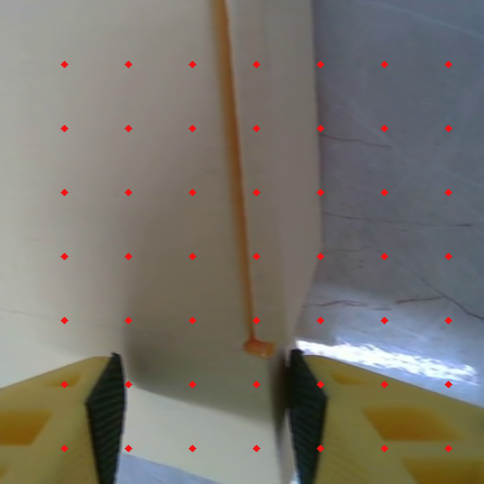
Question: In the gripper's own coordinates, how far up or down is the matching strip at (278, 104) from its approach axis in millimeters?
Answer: 56 millimetres up.

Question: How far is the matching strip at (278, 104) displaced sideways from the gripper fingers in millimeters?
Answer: 11 millimetres to the right.

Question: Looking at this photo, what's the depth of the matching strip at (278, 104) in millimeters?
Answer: 72 millimetres.

